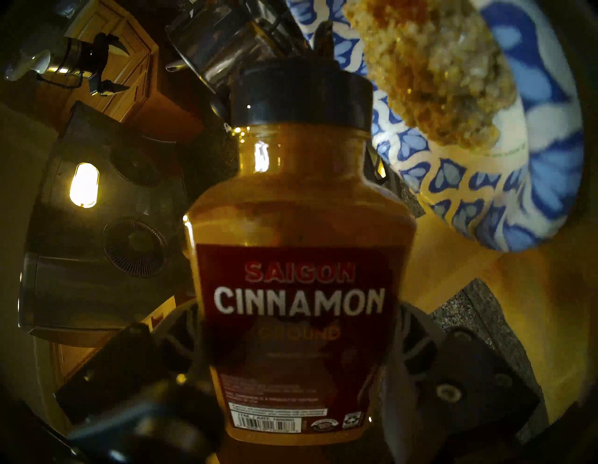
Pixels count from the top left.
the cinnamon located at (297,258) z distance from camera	68mm.
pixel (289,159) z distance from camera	72mm.
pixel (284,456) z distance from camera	379mm.
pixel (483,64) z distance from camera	62mm.
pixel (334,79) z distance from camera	65mm.
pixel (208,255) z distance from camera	70mm.
